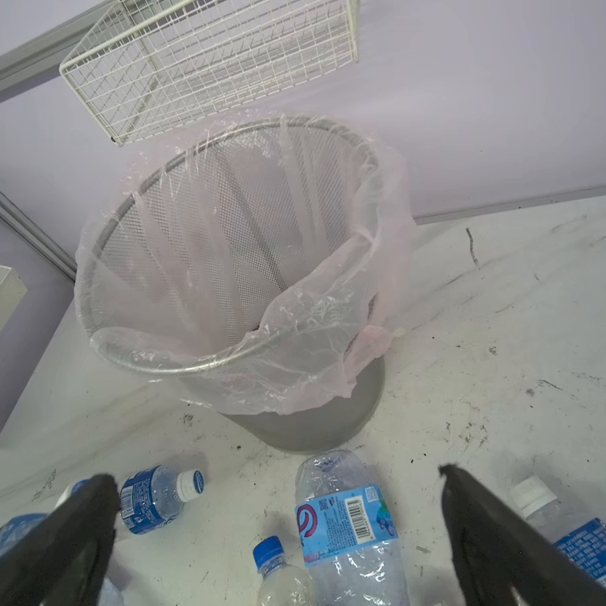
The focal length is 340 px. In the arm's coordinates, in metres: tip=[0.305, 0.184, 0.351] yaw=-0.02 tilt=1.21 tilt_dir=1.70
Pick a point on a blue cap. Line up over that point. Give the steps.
Blue cap: at (268, 548)
Spot straight below the gripper: (396, 568)
Gap right in the picture ≈ -0.121 m
Gap up in the picture ≈ 0.019 m
Picture right, in the arm's axes = (cos(yaw), sin(yaw)) = (cos(-0.02), sin(-0.02)) = (1.000, -0.020)
Picture up, in the arm's axes = (-sin(yaw), cos(yaw)) = (0.020, 1.000)
Move = gap right * picture right + gap up * picture up = -0.121 * (1.000, -0.020) + 0.019 * (0.020, 1.000) = (-0.121, 0.021) m
Target = tip + move = (0.305, 0.184) + (-0.121, 0.021) = (0.184, 0.205) m
Distance to move = sqrt((-0.121)^2 + 0.021^2) = 0.123 m
Lined up before the move (within 0.02 m)? 0.123 >= 0.02, so no
